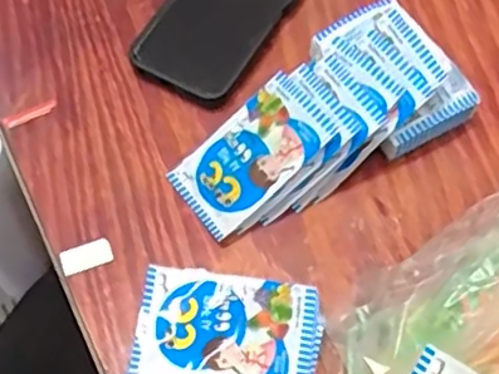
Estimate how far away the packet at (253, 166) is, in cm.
47.9
